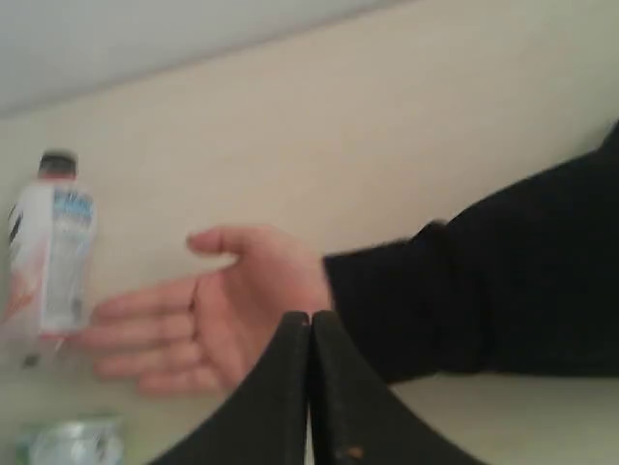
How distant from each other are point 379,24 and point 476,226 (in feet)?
0.97

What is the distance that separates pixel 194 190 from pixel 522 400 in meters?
0.33

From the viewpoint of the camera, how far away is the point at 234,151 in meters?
0.47

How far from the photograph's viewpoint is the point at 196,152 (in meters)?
0.48

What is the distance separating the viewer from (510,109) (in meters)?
0.44

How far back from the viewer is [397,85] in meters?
0.47

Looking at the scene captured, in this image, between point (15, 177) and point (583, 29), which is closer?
point (583, 29)

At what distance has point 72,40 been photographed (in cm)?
47.1

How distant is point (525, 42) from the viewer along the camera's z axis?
1.528 ft

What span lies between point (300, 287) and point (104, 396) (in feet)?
0.73

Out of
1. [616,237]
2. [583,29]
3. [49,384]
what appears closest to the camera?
[616,237]

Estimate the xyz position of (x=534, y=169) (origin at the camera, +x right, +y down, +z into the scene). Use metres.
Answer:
(0.192, -0.038, 0.407)

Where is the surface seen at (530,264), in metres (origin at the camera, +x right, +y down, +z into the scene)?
(0.128, 0.029, 0.275)

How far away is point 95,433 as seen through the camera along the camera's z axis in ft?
1.08

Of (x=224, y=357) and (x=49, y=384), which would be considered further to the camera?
(x=49, y=384)

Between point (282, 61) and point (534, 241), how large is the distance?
1.087 ft

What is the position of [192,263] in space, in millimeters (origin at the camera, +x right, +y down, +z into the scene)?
(-104, 44, 429)

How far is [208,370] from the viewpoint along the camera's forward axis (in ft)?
0.99

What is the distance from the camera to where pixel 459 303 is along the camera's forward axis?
280 millimetres

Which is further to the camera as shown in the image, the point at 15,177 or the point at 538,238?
the point at 15,177

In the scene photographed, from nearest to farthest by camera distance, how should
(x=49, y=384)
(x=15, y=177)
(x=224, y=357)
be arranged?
(x=224, y=357), (x=49, y=384), (x=15, y=177)

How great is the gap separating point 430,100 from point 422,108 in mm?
12

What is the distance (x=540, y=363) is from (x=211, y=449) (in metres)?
0.27
